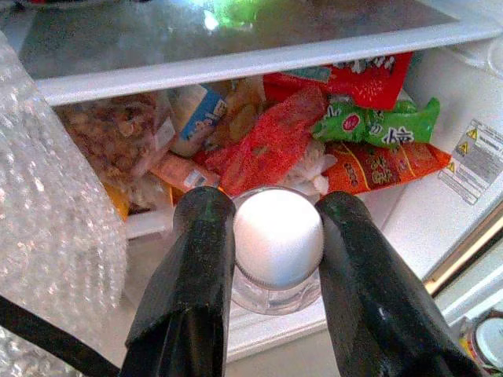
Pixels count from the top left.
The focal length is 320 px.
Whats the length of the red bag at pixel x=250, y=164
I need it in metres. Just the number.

0.156

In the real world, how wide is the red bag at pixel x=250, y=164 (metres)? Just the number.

0.066

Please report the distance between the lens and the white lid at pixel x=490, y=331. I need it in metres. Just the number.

0.431

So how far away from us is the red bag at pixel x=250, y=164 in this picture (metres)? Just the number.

0.383

